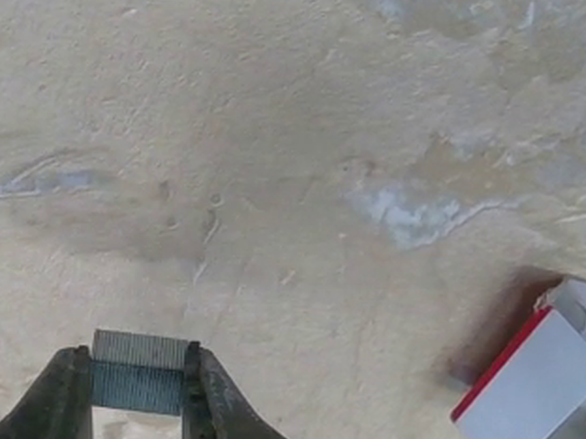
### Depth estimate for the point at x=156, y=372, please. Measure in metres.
The depth is 0.143 metres.

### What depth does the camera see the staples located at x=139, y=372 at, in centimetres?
14.3 centimetres from the camera.

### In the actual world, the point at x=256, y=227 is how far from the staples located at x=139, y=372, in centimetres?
It comes to 3.8 centimetres.

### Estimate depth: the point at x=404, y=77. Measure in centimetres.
Somewhere near 14.6 centimetres.

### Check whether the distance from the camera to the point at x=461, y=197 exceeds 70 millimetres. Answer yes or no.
Yes.

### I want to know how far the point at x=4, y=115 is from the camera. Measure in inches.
I'd estimate 5.6 inches.

